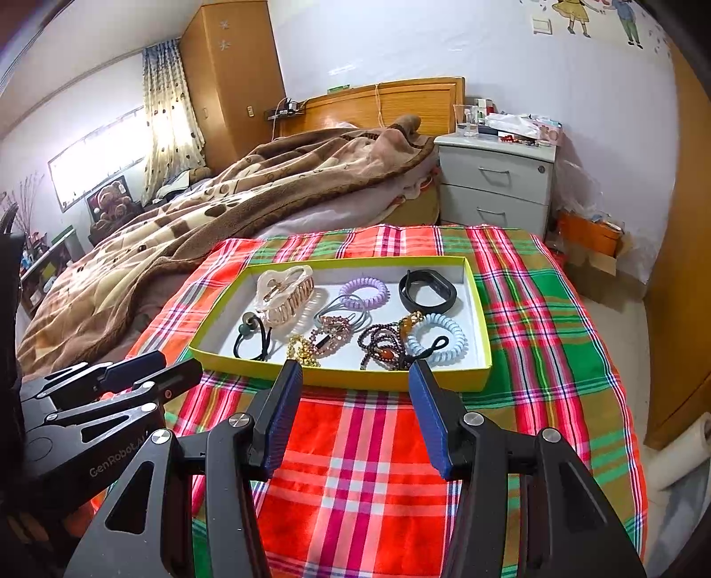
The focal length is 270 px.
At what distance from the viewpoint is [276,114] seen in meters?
1.63

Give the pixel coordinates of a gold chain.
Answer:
[302, 349]

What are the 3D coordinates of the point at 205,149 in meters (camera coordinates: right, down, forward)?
(-1.370, -1.375, 1.987)

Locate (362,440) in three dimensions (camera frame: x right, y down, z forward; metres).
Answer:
(0.007, 0.105, 0.183)

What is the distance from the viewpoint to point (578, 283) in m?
0.85

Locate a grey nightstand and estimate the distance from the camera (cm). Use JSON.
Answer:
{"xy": [498, 187], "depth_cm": 72.7}

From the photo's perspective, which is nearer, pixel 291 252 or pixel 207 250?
pixel 291 252

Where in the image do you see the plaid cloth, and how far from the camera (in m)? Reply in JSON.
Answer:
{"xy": [356, 445], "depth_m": 0.181}

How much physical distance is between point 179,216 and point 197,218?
0.21 metres

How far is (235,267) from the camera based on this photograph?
0.41 m

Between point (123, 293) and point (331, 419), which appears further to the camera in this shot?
point (123, 293)

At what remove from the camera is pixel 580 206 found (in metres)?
0.73

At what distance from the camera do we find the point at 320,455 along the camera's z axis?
177mm

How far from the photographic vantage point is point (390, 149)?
2.654 feet

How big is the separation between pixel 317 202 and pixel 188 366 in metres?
0.56

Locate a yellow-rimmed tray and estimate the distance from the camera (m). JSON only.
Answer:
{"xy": [342, 380], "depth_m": 0.206}

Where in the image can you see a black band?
[427, 291]

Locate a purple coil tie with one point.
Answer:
[363, 291]

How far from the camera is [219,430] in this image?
0.227 feet

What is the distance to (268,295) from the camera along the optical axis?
0.959 ft

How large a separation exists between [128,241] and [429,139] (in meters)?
1.33

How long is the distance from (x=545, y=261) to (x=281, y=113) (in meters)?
1.99

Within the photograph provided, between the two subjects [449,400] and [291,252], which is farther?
[291,252]
